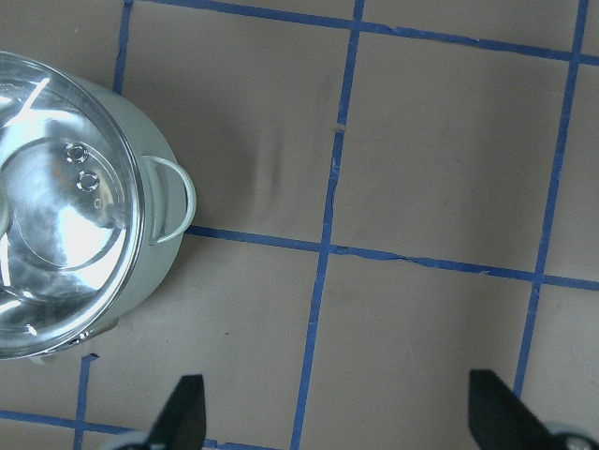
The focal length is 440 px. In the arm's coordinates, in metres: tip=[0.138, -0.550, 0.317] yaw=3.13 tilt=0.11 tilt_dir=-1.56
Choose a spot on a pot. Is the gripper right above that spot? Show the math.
Pot: at (98, 196)
Spot straight below the gripper: (314, 277)
Offset right in the picture: about -0.214 m
Offset up in the picture: about 0.091 m
Picture right, in the arm's axes = (cos(yaw), sin(yaw)) = (cos(3.13), sin(3.13)) = (-1.000, 0.012)
Picture up, in the arm's axes = (-sin(yaw), cos(yaw)) = (-0.012, -1.000)
Move = offset right * picture right + offset up * picture up = -0.214 * (-1.000, 0.012) + 0.091 * (-0.012, -1.000) = (0.213, -0.094) m
Target = tip + move = (0.138, -0.550) + (0.213, -0.094) = (0.351, -0.644) m
Distance to move = sqrt(0.213^2 + (-0.094)^2) = 0.233 m
Lined up (within 0.02 m)? 0.233 >= 0.02, so no
